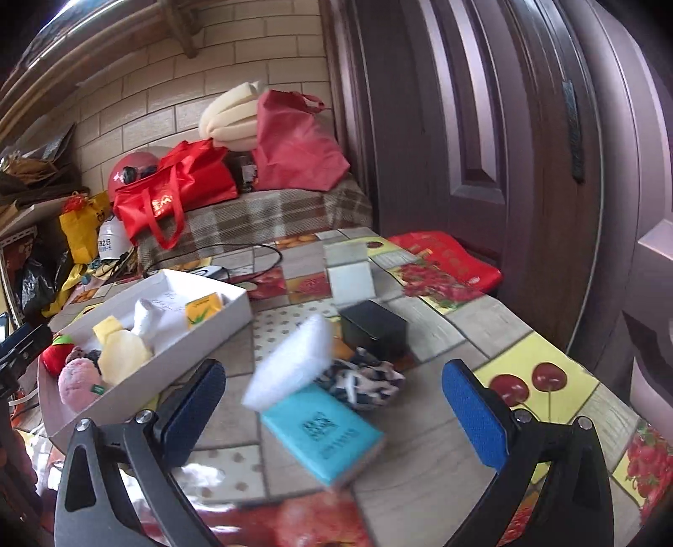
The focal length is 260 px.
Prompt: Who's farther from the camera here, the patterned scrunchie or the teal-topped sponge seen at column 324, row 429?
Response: I think the patterned scrunchie.

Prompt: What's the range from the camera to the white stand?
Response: It's about 34 cm away.

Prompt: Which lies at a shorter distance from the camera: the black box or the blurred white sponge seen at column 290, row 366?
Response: Should be the blurred white sponge.

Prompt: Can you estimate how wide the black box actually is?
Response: Roughly 7 cm.

